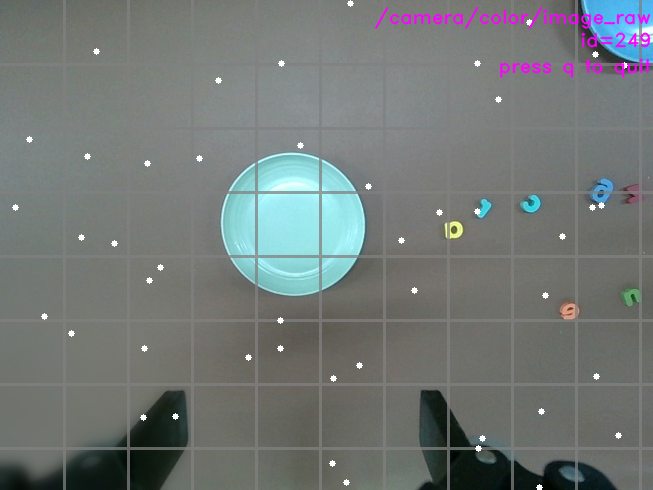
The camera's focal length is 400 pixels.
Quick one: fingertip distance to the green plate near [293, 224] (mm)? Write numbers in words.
Four hundred eleven millimetres.
